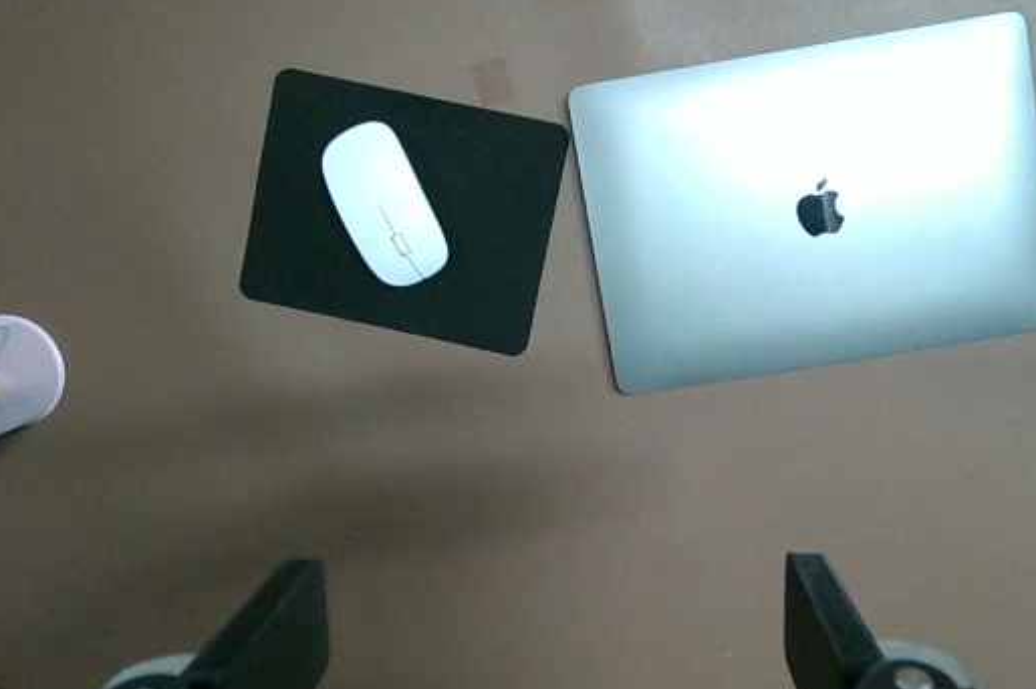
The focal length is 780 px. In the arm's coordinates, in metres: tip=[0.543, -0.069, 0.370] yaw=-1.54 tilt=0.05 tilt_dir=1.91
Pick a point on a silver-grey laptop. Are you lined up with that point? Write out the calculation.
Silver-grey laptop: pixel (825, 204)
Going straight down, the gripper lands at: (621, 313)
Error right in the image ≈ 0.137 m
Error up in the image ≈ 0.071 m
Image right, in the arm's axes = (cos(yaw), sin(yaw)) = (cos(-1.54), sin(-1.54)) = (0.031, -1.000)
Image up, in the arm's axes = (-sin(yaw), cos(yaw)) = (1.000, 0.031)
Move = error right × image right + error up × image up = 0.137 × (0.031, -1.000) + 0.071 × (1.000, 0.031) = (0.075, -0.135) m
New position = tip + move = (0.543, -0.069) + (0.075, -0.135) = (0.618, -0.204) m
Distance to move = √(0.075² + (-0.135)²) = 0.154 m
Lined up (within 0.02 m)? 0.154 ≥ 0.02, so no
